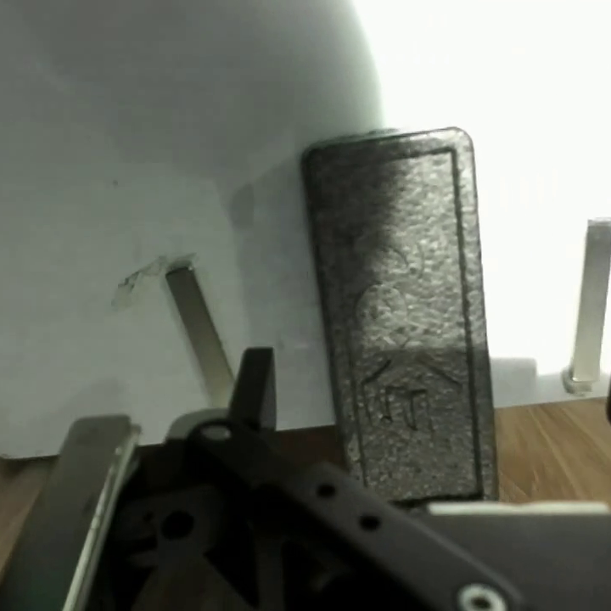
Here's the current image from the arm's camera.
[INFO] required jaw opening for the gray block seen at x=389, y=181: 5 centimeters
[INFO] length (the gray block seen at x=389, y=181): 12 centimeters
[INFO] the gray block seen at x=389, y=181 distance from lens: 19 centimeters
